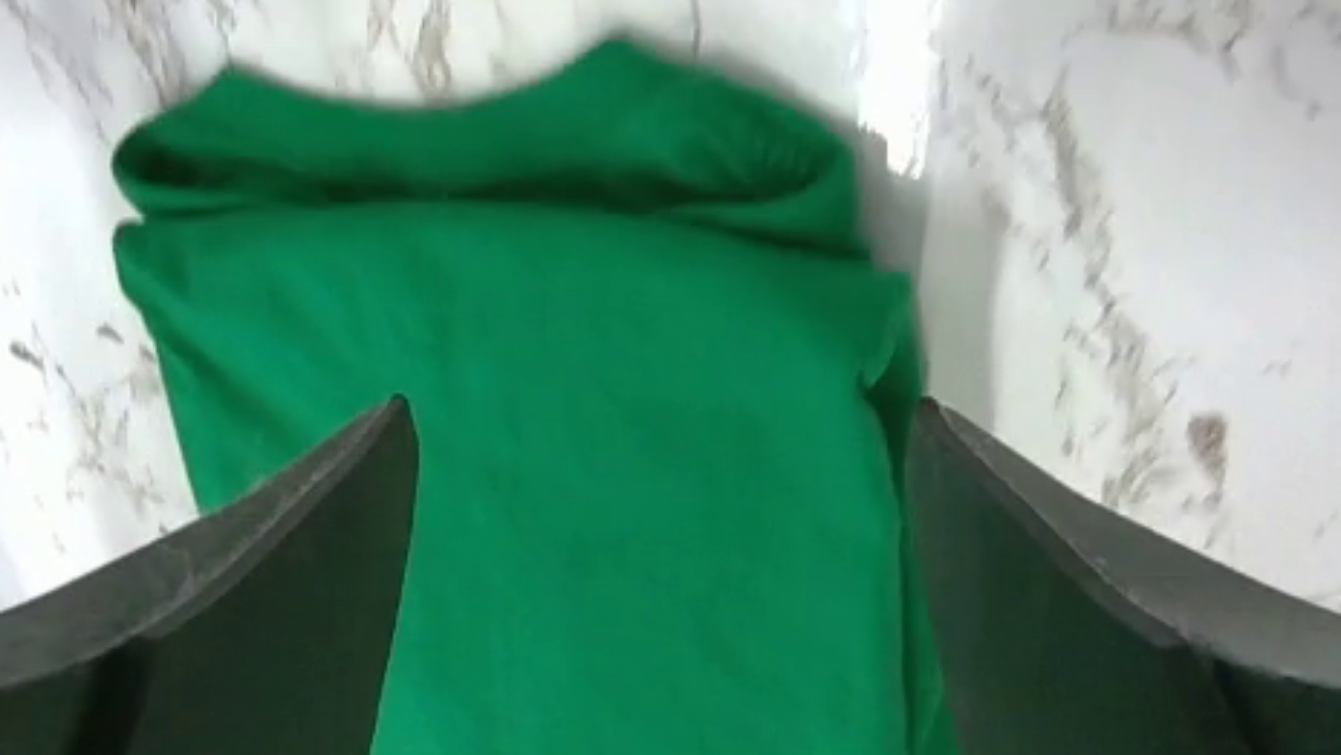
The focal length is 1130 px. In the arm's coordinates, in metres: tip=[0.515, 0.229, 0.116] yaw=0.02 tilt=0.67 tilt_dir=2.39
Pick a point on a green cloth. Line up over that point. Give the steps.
Green cloth: pixel (663, 663)
Going straight down, the gripper lands at: (902, 204)
Offset right in the picture ≈ -0.041 m
Offset up in the picture ≈ -0.117 m
Picture right, in the arm's axes = (cos(yaw), sin(yaw)) = (cos(0.02), sin(0.02)) = (1.000, 0.020)
Picture up, in the arm's axes = (-sin(yaw), cos(yaw)) = (-0.020, 1.000)
Move = offset right × picture right + offset up × picture up = -0.041 × (1.000, 0.020) + (-0.117) × (-0.020, 1.000) = (-0.039, -0.118) m
Target = tip + move = (0.515, 0.229) + (-0.039, -0.118) = (0.476, 0.111) m
Length of the move = √((-0.039)² + (-0.118)²) = 0.124 m
Already lined up (within 0.02 m)? 0.124 ≥ 0.02, so no
